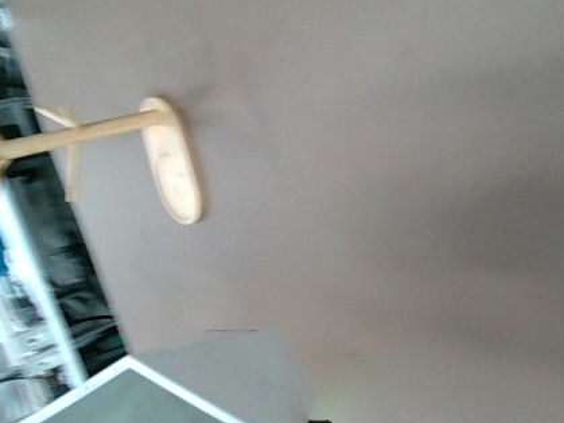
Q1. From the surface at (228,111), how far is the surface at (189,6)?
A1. 14.6 cm

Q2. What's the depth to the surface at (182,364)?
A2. 15.7 cm

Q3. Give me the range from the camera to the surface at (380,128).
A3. 53.0 cm

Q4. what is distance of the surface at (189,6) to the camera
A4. 74.2 cm

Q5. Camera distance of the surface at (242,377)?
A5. 16.1 cm

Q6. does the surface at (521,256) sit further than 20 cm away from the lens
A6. yep

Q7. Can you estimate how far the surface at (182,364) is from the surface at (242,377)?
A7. 1.9 cm

